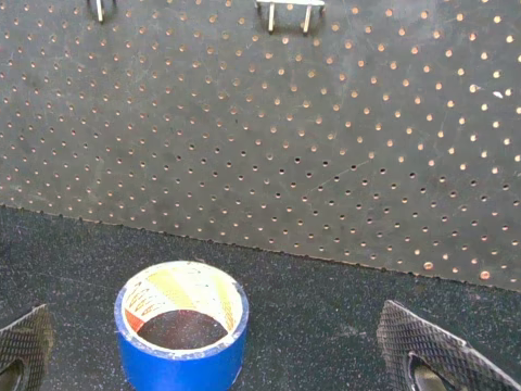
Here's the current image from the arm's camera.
The end effector points straight at the tape roll near column 182, row 319 after shifting 3 cm to the left and 15 cm down.
Along where the gripper points, the separation between its tips and the tape roll near column 182, row 319 is 14 cm.
